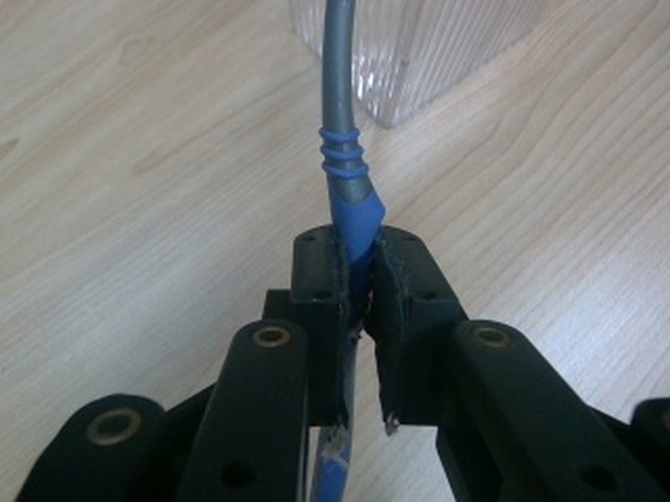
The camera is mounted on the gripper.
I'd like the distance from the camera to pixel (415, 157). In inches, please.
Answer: 8.5 inches
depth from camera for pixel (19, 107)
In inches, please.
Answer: 8.6 inches
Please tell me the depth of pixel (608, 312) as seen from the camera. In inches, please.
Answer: 7.9 inches
